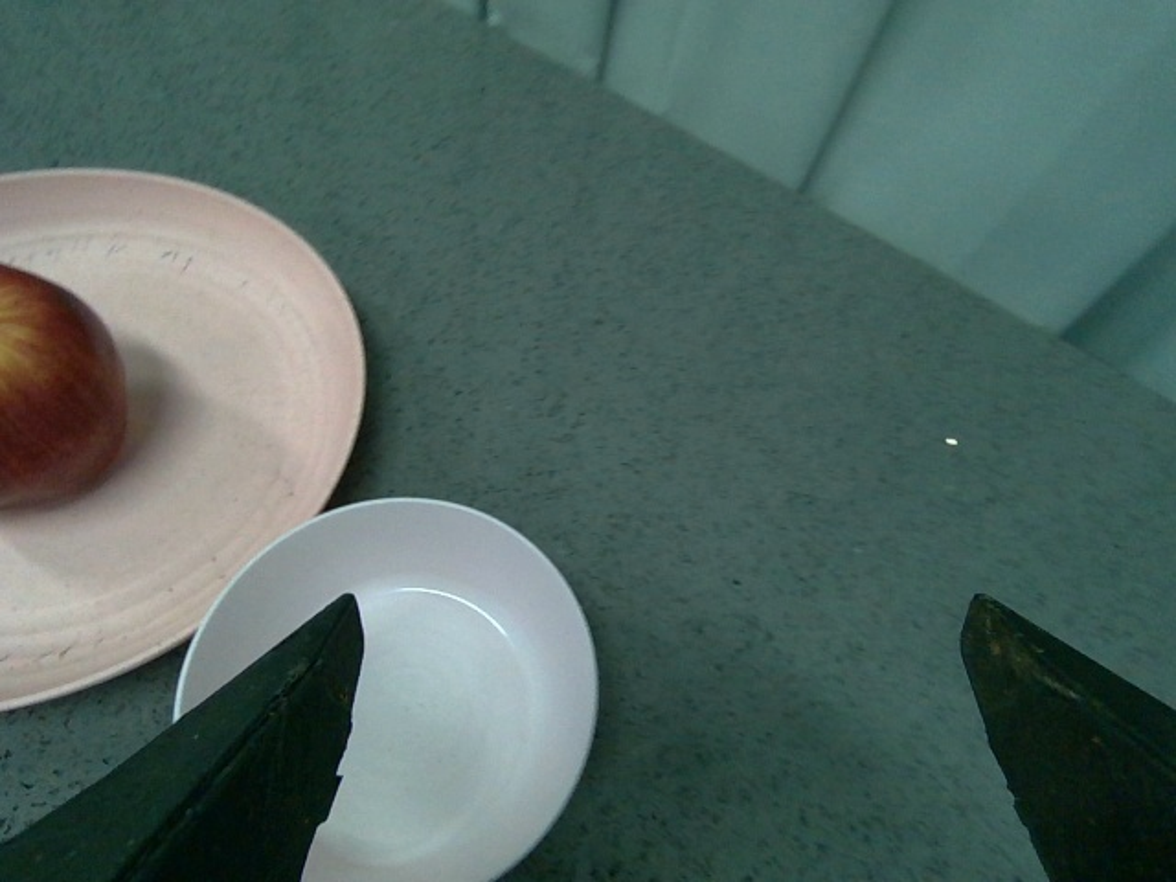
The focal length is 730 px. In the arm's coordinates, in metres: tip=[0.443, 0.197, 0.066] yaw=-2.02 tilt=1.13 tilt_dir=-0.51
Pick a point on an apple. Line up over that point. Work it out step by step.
Apple: at (63, 377)
Where the gripper would land: (547, 792)
Gap right in the image ≈ -0.167 m
Gap up in the image ≈ 0.113 m
Image right, in the arm's axes = (cos(yaw), sin(yaw)) = (cos(-2.02), sin(-2.02)) = (-0.434, -0.901)
Image up, in the arm's axes = (-sin(yaw), cos(yaw)) = (0.901, -0.434)
Move = gap right × image right + gap up × image up = -0.167 × (-0.434, -0.901) + 0.113 × (0.901, -0.434) = (0.174, 0.101) m
New position = tip + move = (0.443, 0.197) + (0.174, 0.101) = (0.617, 0.298) m
Distance to move = √(0.174² + 0.101²) = 0.201 m
Already lined up (within 0.02 m)? 0.201 ≥ 0.02, so no
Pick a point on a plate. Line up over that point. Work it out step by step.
Plate: at (230, 320)
Where the gripper would land: (547, 792)
Gap right in the image ≈ -0.148 m
Gap up in the image ≈ 0.190 m
Image right, in the arm's axes = (cos(yaw), sin(yaw)) = (cos(-2.02), sin(-2.02)) = (-0.434, -0.901)
Image up, in the arm's axes = (-sin(yaw), cos(yaw)) = (0.901, -0.434)
Move = gap right × image right + gap up × image up = -0.148 × (-0.434, -0.901) + 0.190 × (0.901, -0.434) = (0.235, 0.051) m
New position = tip + move = (0.443, 0.197) + (0.235, 0.051) = (0.678, 0.248) m
Distance to move = √(0.235² + 0.051²) = 0.240 m
Already lined up (within 0.02 m)? 0.240 ≥ 0.02, so no
